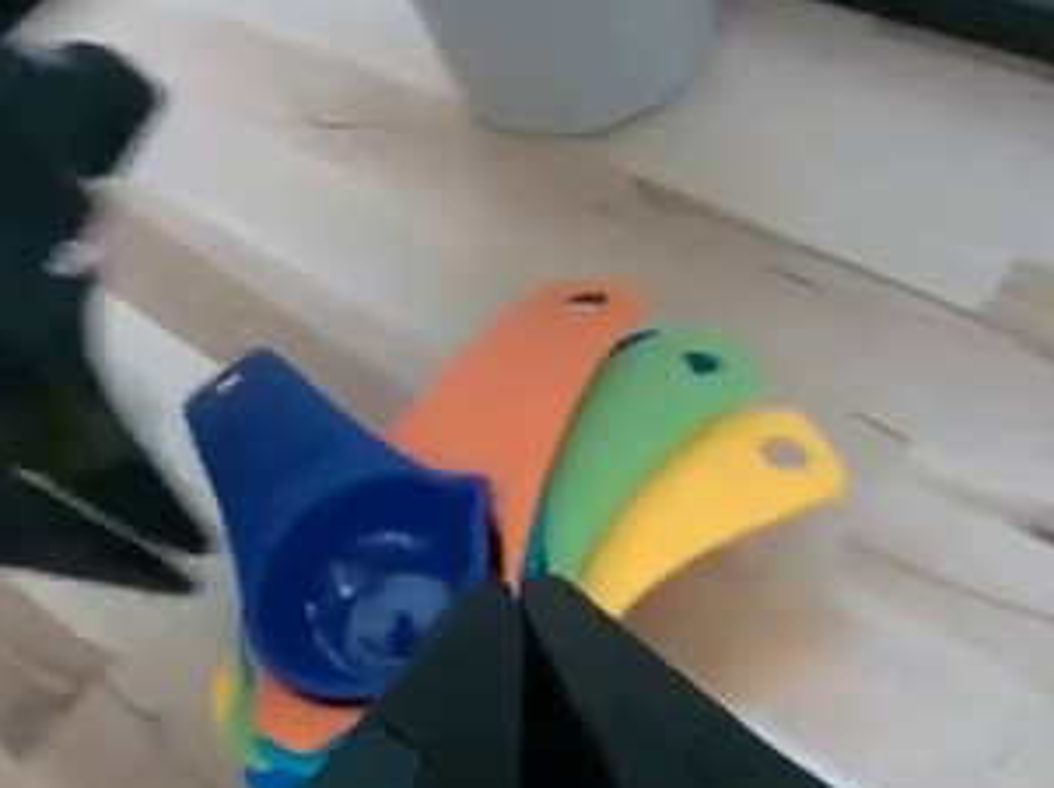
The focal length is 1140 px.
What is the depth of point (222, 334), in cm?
39.3
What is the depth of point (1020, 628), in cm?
26.8
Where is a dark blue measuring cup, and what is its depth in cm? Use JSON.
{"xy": [358, 530], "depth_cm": 25.3}
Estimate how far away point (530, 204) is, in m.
0.383
